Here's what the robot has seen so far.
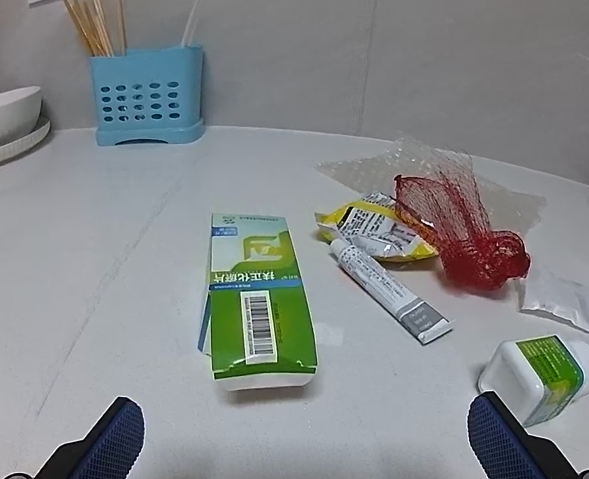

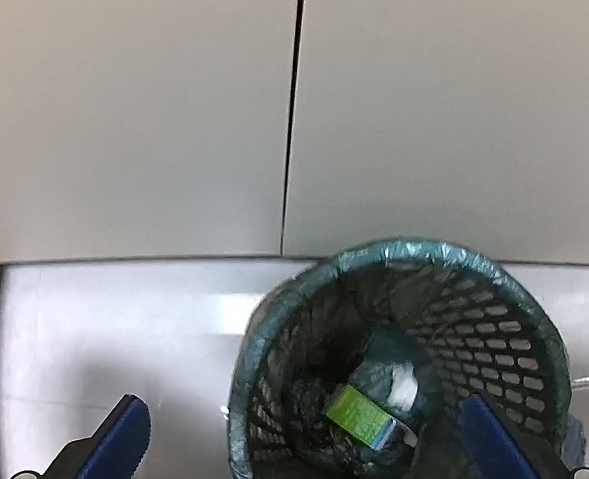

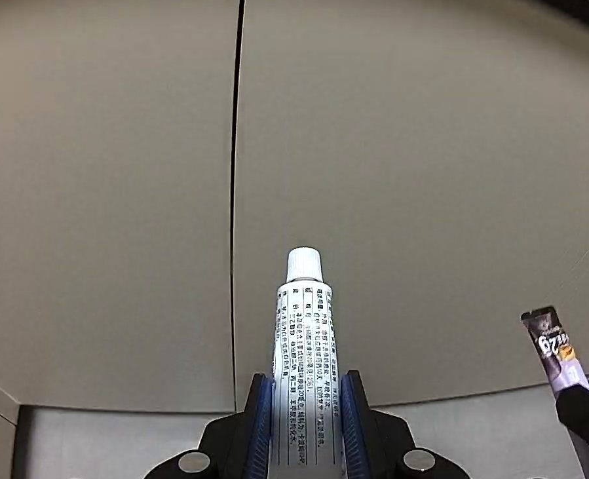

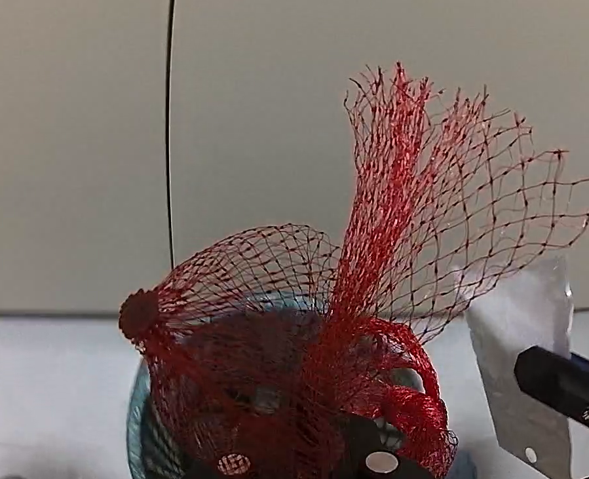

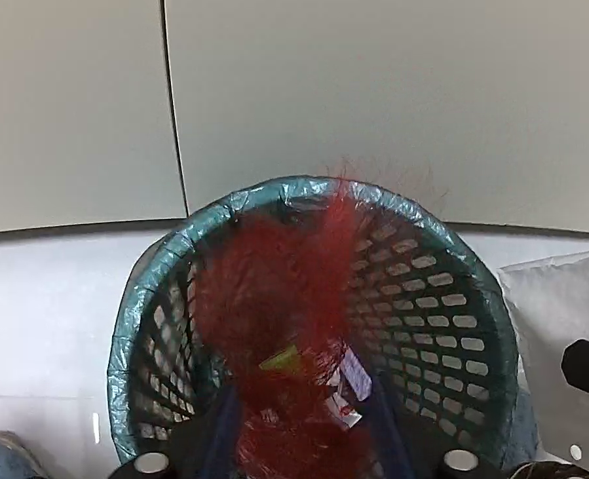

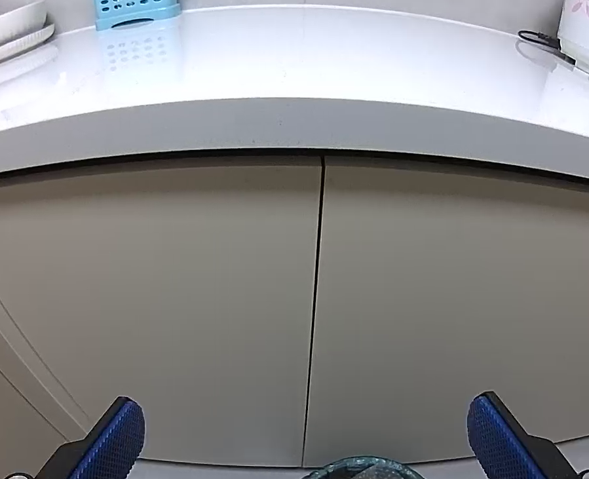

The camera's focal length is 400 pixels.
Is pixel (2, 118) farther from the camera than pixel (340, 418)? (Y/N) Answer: N.
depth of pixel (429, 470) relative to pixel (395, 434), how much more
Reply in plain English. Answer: Along the optical axis, pixel (429, 470) lies beyond pixel (395, 434) by 181 millimetres.
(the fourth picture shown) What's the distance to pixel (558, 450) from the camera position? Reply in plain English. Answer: Measured from the camera, pixel (558, 450) is 121 millimetres away.
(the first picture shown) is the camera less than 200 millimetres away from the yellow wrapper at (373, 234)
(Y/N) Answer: N.
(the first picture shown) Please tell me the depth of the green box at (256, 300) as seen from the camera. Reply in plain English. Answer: The camera sees the green box at (256, 300) at a depth of 193 millimetres.
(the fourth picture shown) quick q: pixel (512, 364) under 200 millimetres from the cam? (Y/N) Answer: Y.
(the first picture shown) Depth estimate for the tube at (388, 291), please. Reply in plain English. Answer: The z-distance from the camera to the tube at (388, 291) is 261 millimetres.
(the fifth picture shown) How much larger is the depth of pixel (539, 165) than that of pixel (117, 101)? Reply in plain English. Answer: Depth-wise, pixel (539, 165) exceeds pixel (117, 101) by 99 millimetres.
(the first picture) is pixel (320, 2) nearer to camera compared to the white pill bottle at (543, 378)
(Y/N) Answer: N.
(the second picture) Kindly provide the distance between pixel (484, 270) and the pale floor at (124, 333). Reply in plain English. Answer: Between pixel (484, 270) and the pale floor at (124, 333), the distance is 450 millimetres.
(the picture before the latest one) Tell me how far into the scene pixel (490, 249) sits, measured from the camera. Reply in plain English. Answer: Pixel (490, 249) has a depth from the camera of 568 millimetres.
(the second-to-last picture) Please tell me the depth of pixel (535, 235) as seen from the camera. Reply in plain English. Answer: Pixel (535, 235) has a depth from the camera of 598 millimetres.
